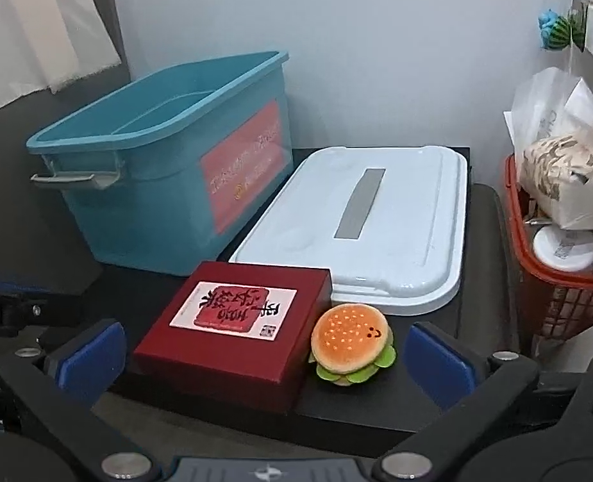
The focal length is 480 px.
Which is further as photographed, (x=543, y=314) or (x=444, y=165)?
(x=444, y=165)

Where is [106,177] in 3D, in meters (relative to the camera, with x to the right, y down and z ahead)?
(-0.157, -0.052, 0.370)

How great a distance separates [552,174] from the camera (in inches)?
11.90

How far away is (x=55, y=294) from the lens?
229 mm

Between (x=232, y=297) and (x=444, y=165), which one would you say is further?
(x=444, y=165)

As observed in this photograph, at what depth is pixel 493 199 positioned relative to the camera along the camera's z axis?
0.555 m

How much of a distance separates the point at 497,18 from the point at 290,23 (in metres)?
0.260

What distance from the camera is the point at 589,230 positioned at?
315 mm

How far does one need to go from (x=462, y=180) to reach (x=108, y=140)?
353 millimetres

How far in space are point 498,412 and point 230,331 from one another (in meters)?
0.252

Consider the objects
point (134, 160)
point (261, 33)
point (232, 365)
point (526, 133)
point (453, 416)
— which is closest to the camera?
point (453, 416)

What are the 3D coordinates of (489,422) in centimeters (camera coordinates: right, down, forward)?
(3.2, 3.0, 7.0)

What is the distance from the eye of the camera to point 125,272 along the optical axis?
1.520ft

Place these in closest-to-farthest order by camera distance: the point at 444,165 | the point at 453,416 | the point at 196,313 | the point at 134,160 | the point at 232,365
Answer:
1. the point at 453,416
2. the point at 232,365
3. the point at 196,313
4. the point at 134,160
5. the point at 444,165

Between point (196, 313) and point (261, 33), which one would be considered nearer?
point (196, 313)

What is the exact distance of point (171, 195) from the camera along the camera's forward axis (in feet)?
1.270

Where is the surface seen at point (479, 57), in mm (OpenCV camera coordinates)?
(220, -213, 504)

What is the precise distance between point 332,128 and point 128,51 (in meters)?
0.339

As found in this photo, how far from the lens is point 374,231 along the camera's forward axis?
1.380ft

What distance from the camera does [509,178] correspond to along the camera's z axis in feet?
1.371

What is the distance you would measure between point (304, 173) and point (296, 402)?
0.307 m

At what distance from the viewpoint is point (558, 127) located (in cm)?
39.0

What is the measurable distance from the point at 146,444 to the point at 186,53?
528mm
